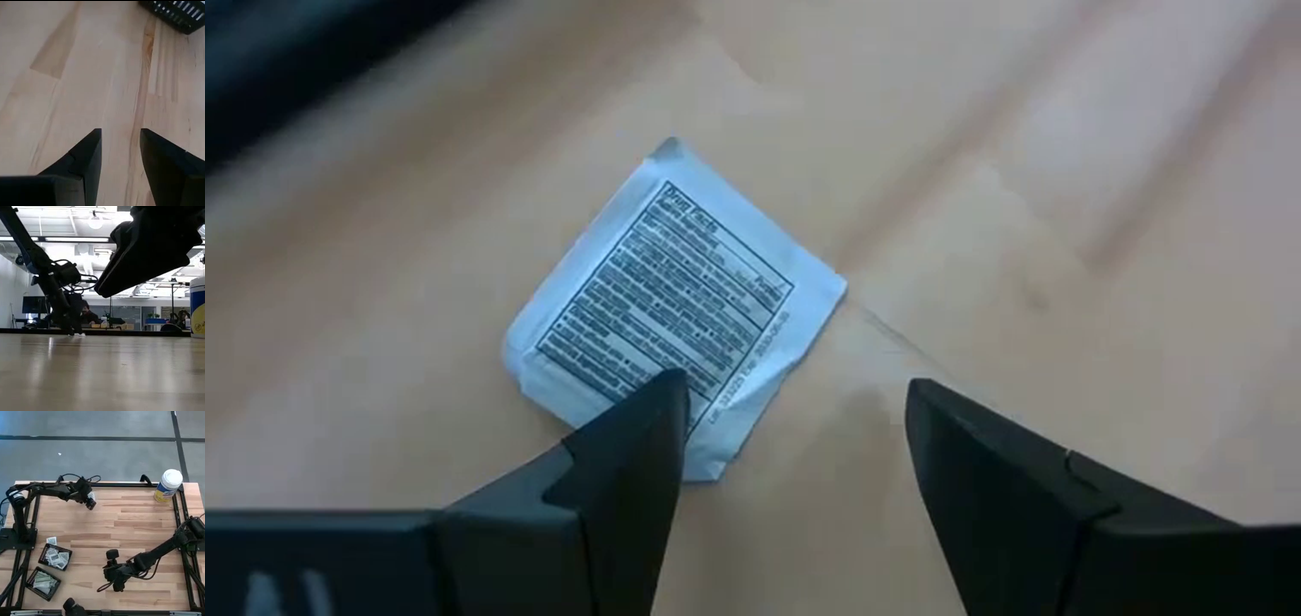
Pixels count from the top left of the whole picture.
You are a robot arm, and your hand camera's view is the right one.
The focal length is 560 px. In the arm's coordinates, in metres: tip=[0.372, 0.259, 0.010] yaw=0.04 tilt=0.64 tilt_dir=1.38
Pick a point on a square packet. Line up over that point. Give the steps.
Square packet: pixel (671, 308)
Where the gripper would land: (808, 411)
Offset right in the picture ≈ -0.027 m
Offset up in the picture ≈ 0.018 m
Picture right, in the arm's axes = (cos(yaw), sin(yaw)) = (cos(0.04), sin(0.04)) = (0.999, 0.040)
Picture up, in the arm's axes = (-sin(yaw), cos(yaw)) = (-0.040, 0.999)
Move = offset right × picture right + offset up × picture up = -0.027 × (0.999, 0.040) + 0.018 × (-0.040, 0.999) = (-0.028, 0.017) m
Target = tip + move = (0.372, 0.259) + (-0.028, 0.017) = (0.344, 0.276) m
Distance to move = √((-0.028)² + 0.017²) = 0.033 m
Lined up already (within 0.02 m)? 0.033 ≥ 0.02, so no
